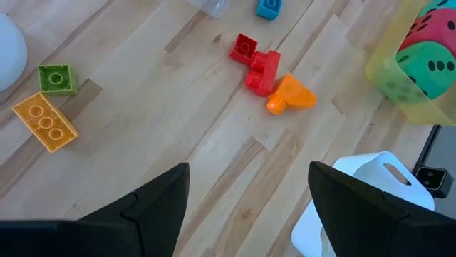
the orange block near (x=46, y=122) lateral side vs the fingertips	left
fingertip-to-green block near (x=55, y=75) distance	279 millimetres
distance from camera to the orange block near (x=46, y=122)	261 millimetres
